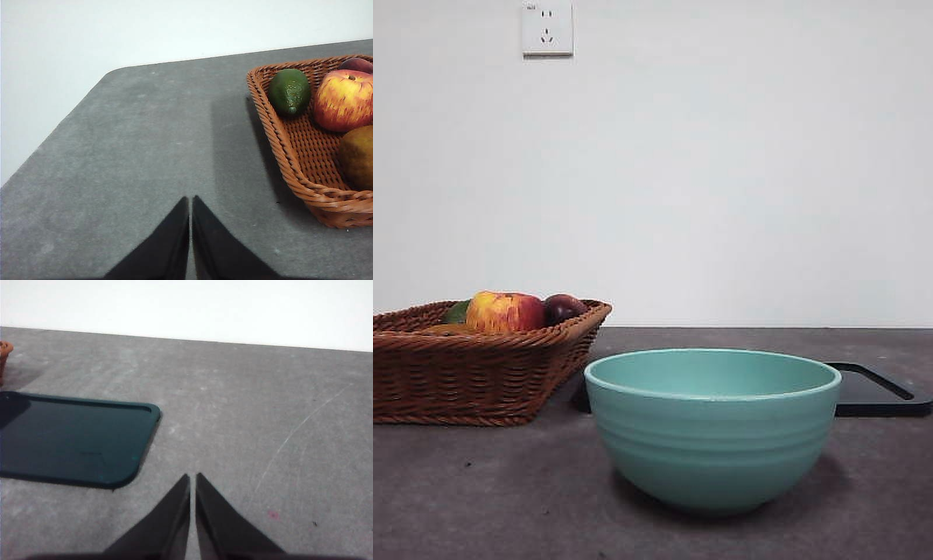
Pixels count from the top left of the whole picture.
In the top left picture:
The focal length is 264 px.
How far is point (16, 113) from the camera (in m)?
0.79
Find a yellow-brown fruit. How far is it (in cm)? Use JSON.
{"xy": [357, 156], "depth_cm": 24.0}
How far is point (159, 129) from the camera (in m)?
0.42
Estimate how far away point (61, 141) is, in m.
0.42
